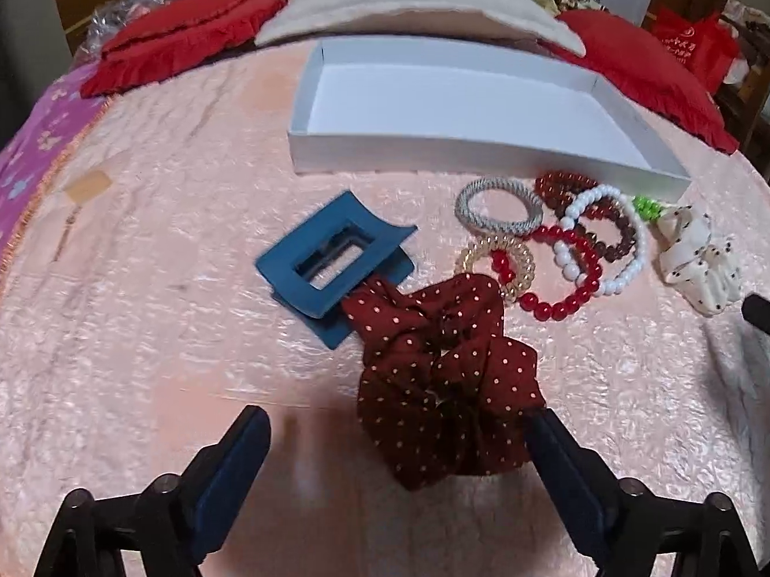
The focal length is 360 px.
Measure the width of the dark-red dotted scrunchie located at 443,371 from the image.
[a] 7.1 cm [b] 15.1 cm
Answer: [a] 7.1 cm
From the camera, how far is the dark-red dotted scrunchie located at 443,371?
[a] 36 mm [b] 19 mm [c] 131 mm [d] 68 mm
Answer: [c] 131 mm
